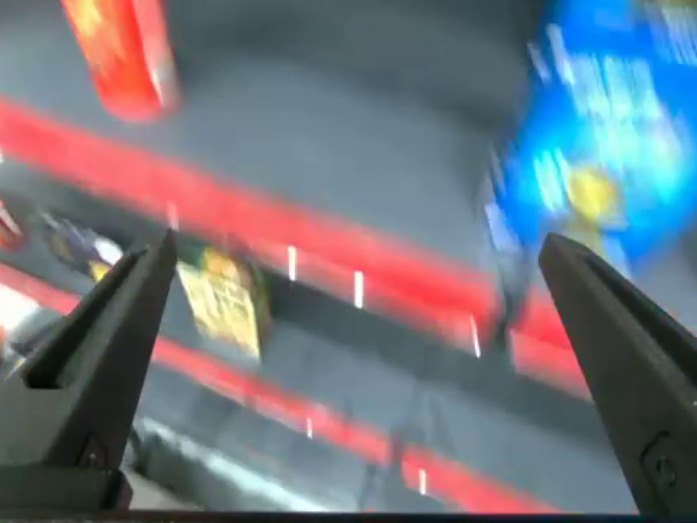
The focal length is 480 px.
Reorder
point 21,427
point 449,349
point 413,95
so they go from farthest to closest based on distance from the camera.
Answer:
point 449,349, point 413,95, point 21,427

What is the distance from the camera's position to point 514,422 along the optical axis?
664mm

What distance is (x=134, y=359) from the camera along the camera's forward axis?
95 mm

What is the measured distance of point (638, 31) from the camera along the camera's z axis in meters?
0.23

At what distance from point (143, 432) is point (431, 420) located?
0.66 m

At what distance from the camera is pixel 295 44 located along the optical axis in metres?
0.44

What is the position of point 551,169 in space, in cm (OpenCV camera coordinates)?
(11.9, -5.4, 28.2)

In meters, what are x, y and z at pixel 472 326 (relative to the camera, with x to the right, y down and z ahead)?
(0.088, 0.046, 0.340)

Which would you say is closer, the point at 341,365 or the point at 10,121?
the point at 10,121

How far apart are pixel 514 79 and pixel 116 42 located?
0.33 metres

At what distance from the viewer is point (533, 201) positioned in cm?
30.0

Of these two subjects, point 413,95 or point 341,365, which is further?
point 341,365

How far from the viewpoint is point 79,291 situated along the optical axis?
737 mm

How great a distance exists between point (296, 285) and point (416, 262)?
453mm

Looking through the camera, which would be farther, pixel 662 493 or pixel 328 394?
pixel 328 394

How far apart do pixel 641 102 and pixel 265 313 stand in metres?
0.53

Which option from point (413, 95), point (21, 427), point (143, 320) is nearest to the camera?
point (21, 427)

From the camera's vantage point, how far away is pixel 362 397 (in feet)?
2.30

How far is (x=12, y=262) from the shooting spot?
751 mm

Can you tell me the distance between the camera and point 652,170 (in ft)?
0.88

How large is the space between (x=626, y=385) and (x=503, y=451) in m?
0.62

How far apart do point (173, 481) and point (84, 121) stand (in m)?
0.83

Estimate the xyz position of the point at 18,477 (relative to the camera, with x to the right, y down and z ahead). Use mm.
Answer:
(-42, 28, 60)
